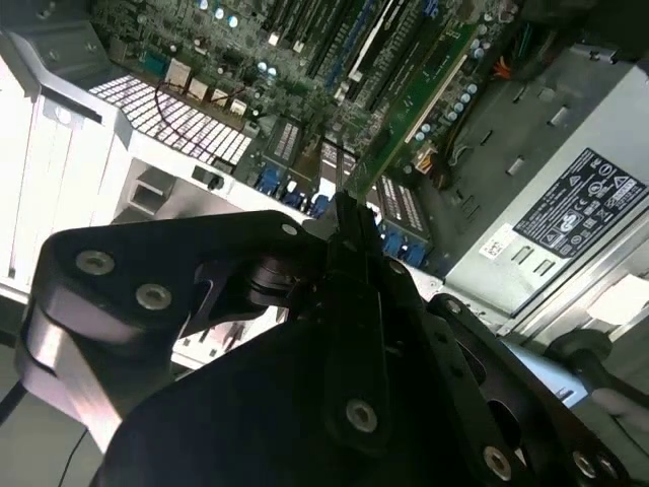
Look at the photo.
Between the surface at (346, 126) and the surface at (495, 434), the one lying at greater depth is the surface at (346, 126).
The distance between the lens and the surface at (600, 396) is forty-eight centimetres.
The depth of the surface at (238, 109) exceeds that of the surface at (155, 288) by twenty-eight centimetres.
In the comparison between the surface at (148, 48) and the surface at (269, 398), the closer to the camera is the surface at (269, 398).
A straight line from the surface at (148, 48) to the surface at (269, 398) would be thirty-seven centimetres long.
